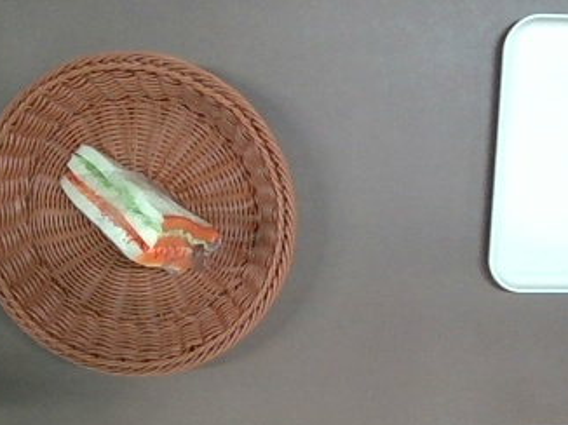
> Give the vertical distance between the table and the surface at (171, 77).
44 mm
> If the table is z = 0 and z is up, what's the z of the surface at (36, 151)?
16 mm
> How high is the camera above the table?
654 mm
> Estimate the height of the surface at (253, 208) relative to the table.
16 mm
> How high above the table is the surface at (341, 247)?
0 mm
